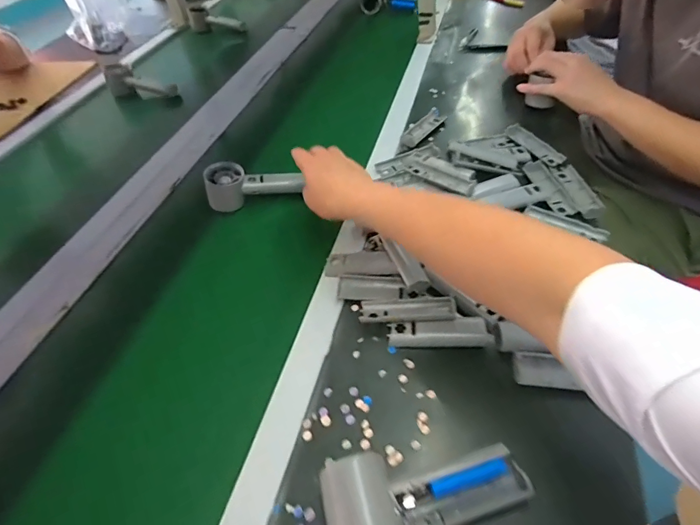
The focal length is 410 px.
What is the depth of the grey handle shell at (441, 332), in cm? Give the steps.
Endpoints: (387, 334), (492, 334)
True span ~ 11.4 cm
Span in the image = 492 - 387 = 105 px
Distance from the camera = focal length * true span / span in the image = 410 * 11.4 / 105 = 44.5 cm
